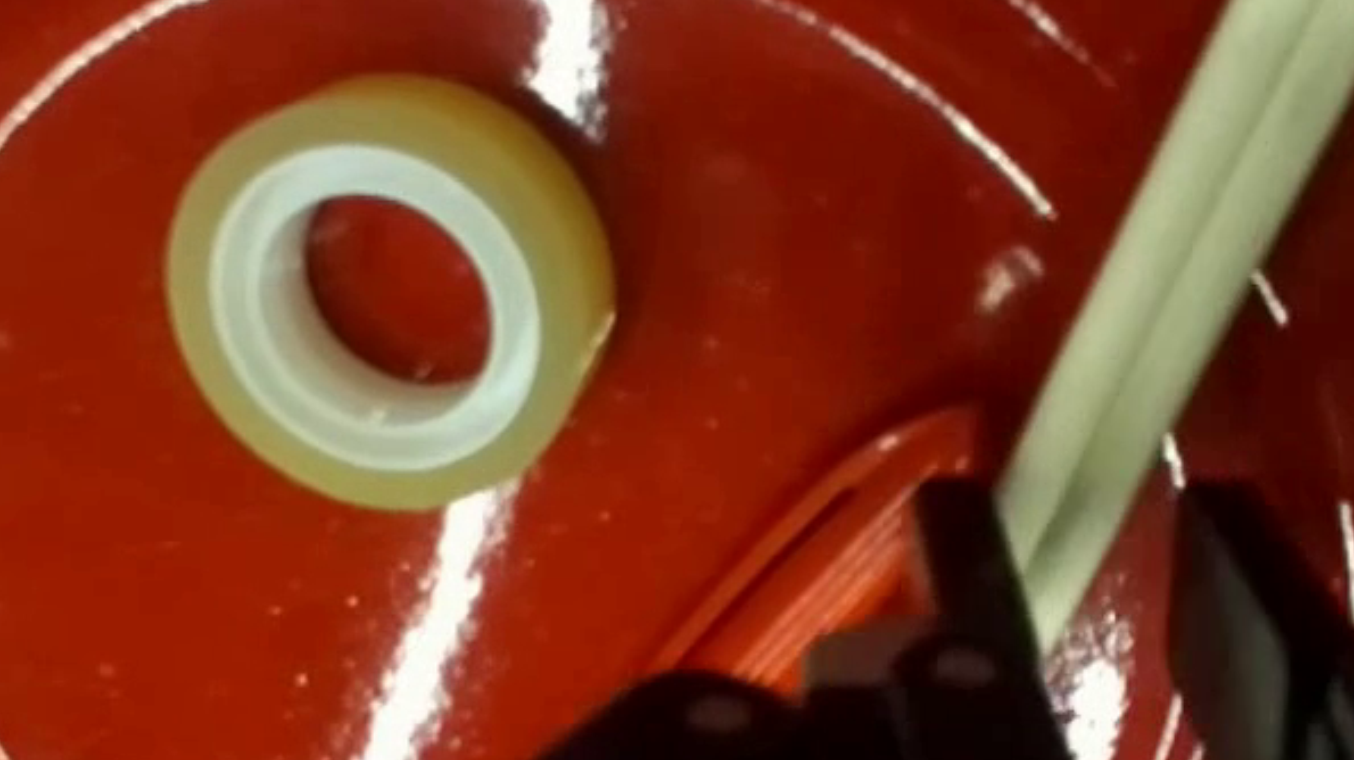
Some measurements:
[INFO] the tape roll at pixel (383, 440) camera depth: 18.1 centimeters.
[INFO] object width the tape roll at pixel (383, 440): 4.9 centimeters.
